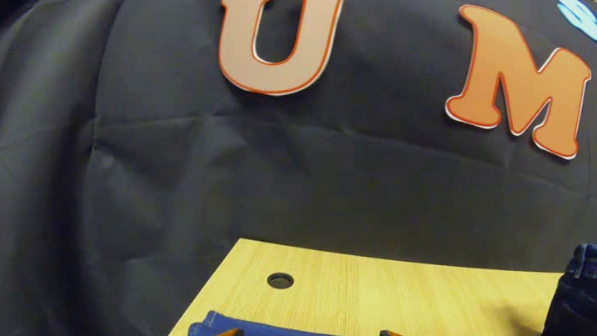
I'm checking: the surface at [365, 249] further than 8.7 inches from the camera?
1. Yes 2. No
1. Yes
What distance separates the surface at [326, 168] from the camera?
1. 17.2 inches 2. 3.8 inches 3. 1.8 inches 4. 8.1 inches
1. 17.2 inches
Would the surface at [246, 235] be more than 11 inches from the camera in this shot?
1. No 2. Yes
2. Yes
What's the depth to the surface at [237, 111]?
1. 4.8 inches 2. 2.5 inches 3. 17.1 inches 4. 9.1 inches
3. 17.1 inches
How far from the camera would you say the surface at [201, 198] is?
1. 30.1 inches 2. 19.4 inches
2. 19.4 inches
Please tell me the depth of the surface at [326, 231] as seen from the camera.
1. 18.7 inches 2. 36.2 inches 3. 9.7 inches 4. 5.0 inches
1. 18.7 inches
